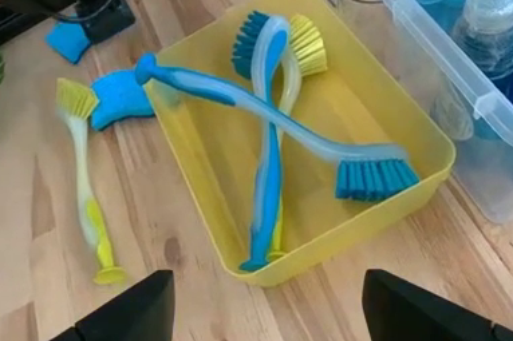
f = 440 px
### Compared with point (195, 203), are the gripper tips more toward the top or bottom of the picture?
Bottom

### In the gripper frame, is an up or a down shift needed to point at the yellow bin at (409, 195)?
Down

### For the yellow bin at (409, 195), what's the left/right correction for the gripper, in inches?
Right by 4.5 in

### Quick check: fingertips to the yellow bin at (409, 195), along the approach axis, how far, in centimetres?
~19.9 cm

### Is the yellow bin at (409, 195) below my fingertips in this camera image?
No

